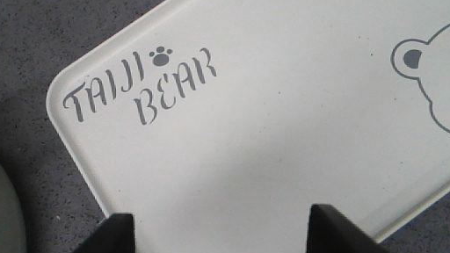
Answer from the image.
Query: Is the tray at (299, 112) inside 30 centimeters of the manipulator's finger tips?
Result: Yes.
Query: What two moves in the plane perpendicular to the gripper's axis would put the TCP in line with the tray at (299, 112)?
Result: Right by 6.8 centimeters and down by 4.5 centimeters.
